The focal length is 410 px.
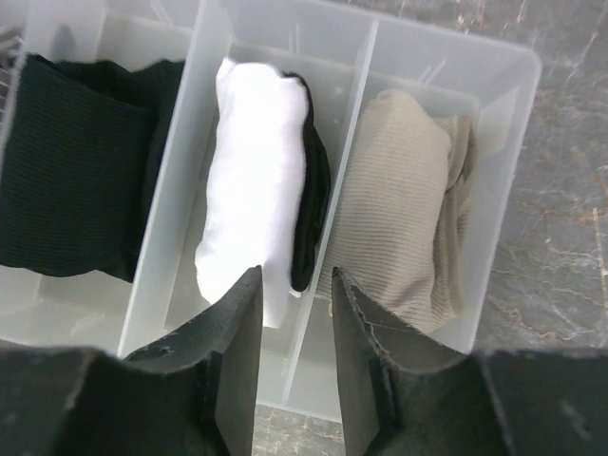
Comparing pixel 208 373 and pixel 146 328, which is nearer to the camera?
pixel 208 373

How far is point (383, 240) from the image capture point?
16.4cm

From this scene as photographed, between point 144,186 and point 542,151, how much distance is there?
0.211 m

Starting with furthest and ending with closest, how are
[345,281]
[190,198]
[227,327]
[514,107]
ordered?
[190,198]
[514,107]
[345,281]
[227,327]

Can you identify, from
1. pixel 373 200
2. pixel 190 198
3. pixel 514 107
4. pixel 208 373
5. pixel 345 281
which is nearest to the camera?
pixel 208 373

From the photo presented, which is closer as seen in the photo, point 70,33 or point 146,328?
point 146,328

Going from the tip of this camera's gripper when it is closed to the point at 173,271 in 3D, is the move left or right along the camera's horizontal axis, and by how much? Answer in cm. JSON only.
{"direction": "left", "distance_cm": 6.9}

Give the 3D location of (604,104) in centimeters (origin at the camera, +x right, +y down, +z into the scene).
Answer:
(16.7, -6.9, 22.7)

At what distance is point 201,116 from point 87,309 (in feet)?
0.409

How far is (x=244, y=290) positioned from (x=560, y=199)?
0.644 ft

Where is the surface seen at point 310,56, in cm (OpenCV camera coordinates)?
(0.3, -9.5, 22.7)

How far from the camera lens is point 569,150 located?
0.744ft

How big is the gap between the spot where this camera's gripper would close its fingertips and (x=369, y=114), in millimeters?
75

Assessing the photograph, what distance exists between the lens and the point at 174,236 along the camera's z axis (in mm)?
212

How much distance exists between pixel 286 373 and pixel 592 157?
0.677ft

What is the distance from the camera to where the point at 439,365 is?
2.63 inches

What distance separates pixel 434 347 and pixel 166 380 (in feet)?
0.170

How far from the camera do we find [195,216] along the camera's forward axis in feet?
0.747

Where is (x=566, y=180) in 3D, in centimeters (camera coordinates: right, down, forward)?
(14.5, -2.7, 22.7)

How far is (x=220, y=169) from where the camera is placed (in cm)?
17.9

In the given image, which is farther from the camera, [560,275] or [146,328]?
[560,275]

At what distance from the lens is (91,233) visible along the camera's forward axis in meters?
0.181

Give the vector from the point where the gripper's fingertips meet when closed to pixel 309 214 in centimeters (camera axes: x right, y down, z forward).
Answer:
(0.5, -2.3, 3.6)

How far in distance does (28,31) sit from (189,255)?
137 millimetres

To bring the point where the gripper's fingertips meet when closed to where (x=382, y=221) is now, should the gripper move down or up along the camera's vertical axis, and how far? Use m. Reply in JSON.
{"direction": "up", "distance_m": 0.020}

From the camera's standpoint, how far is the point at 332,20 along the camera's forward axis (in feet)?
0.726

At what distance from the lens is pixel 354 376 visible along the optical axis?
0.265 feet
